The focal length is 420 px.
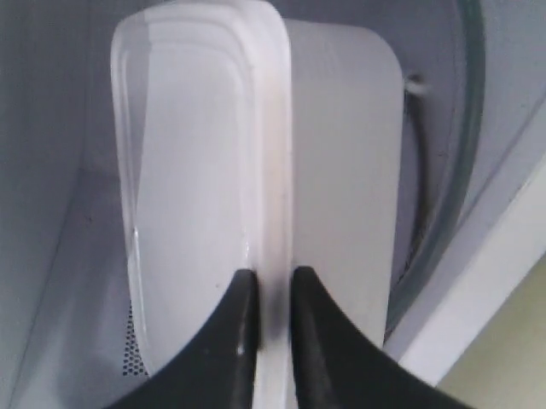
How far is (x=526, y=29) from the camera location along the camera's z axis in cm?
15.9

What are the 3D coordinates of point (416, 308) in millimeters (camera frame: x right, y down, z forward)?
(68, 57, 199)

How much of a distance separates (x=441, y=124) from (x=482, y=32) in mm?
40

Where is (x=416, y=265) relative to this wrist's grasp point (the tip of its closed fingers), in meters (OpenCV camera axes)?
(0.069, 0.006, 0.081)

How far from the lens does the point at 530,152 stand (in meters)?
0.154

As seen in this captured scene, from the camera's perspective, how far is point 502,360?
0.673 feet

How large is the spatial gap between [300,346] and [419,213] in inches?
4.87

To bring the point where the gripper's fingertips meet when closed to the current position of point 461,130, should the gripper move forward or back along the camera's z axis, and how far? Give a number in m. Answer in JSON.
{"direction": "forward", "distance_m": 0.063}

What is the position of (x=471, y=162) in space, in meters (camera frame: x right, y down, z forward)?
(0.084, -0.010, 0.178)

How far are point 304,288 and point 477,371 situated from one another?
166 mm

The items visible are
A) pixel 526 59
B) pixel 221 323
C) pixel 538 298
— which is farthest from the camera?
pixel 538 298

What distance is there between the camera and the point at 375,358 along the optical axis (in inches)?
2.92

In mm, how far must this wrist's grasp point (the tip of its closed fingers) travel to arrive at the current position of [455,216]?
104

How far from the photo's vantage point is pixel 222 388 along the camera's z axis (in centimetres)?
6.4

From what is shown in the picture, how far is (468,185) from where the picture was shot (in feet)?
0.585

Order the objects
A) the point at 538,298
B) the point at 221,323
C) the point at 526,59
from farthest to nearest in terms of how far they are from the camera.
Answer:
the point at 538,298 → the point at 526,59 → the point at 221,323

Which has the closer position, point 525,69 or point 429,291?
point 525,69

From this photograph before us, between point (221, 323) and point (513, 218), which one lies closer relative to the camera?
point (221, 323)

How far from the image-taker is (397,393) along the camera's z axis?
0.206ft

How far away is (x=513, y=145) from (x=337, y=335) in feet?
0.395

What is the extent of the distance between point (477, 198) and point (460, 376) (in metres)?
0.111

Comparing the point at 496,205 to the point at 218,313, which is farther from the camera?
the point at 496,205

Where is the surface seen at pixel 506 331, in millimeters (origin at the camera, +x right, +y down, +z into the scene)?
(113, 70, 205)

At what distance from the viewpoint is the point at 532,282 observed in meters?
0.195

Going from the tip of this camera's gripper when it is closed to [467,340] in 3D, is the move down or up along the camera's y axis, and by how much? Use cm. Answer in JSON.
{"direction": "down", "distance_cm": 4.2}

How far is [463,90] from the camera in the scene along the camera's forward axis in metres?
0.182

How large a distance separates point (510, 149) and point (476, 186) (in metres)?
0.020
